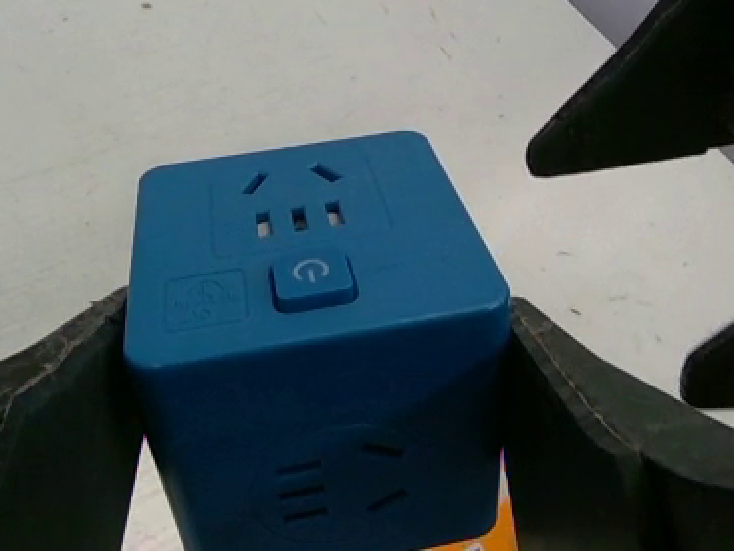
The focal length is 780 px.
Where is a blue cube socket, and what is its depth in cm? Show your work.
Position in the image: (318, 306)
Edges: (138, 388), (509, 314)
Apparent span = √((509 - 138)² + (388 - 314)²) = 378 px
True span ≈ 5.6 cm
Distance = focal length · true span / apparent span = 780 · 5.6 / 378 = 11.6 cm
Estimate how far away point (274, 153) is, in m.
0.16
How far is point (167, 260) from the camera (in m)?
0.13
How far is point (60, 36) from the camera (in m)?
0.48
